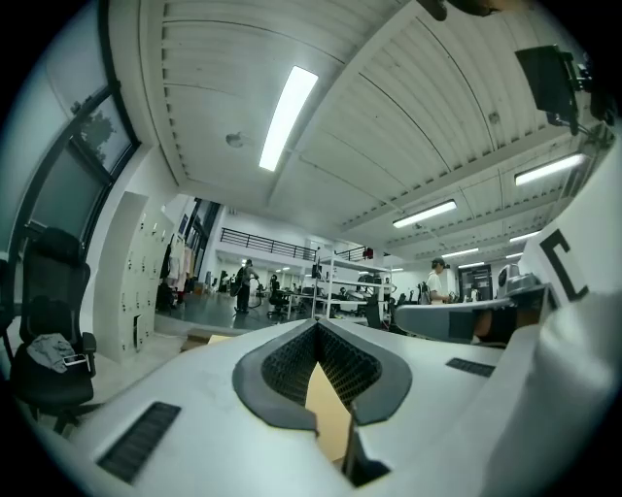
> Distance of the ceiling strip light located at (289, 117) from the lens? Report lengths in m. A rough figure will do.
Depth: 0.97 m.
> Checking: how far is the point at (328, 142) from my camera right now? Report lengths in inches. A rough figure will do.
About 60 in.
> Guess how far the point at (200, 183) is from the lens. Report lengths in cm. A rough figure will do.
About 230 cm from the camera.
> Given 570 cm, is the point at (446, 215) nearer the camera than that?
yes
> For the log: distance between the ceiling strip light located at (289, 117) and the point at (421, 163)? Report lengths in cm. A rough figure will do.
171 cm
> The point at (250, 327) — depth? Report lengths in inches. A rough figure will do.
Its depth is about 100 in.
